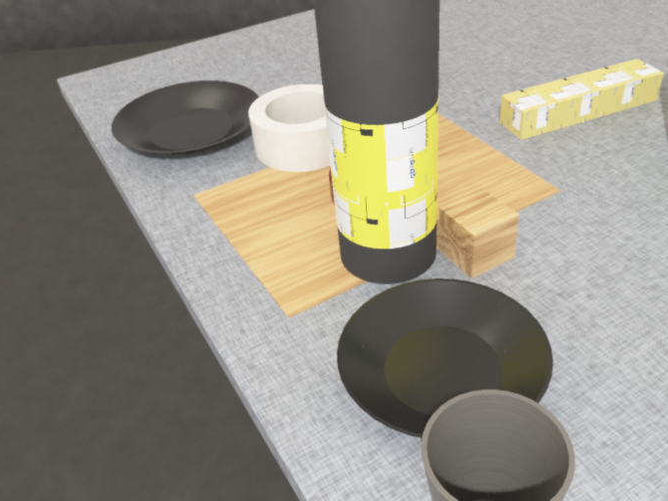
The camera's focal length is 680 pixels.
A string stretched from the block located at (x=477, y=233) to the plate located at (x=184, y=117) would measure 449mm.
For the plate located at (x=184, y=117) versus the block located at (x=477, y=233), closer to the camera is the block.
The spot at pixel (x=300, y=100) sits 784mm from the camera.
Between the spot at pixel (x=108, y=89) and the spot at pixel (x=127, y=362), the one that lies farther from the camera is the spot at pixel (x=127, y=362).
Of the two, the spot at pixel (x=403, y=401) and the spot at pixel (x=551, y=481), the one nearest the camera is the spot at pixel (x=551, y=481).
